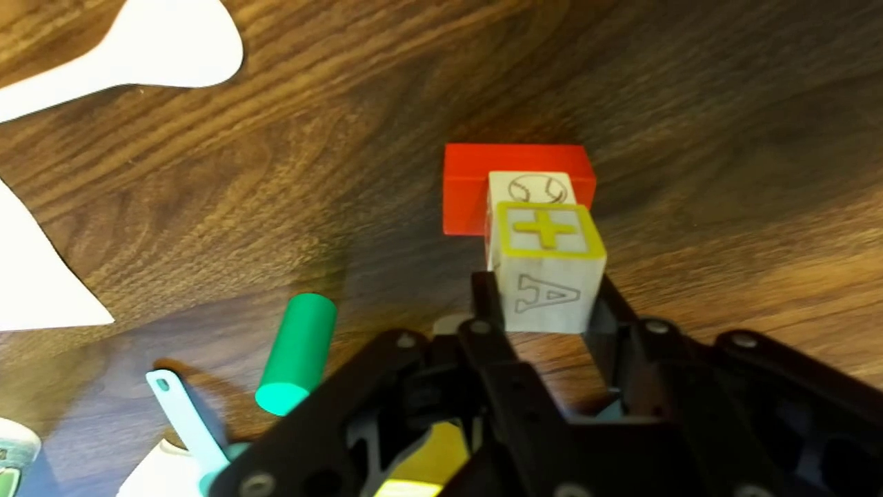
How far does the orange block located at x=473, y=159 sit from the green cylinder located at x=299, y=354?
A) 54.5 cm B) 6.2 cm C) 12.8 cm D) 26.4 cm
C
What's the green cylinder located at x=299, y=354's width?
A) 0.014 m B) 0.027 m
B
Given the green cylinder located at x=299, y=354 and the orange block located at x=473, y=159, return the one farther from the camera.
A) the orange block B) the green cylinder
B
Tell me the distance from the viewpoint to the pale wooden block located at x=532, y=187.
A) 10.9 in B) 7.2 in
B
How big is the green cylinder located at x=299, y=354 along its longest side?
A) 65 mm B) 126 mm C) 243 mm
A
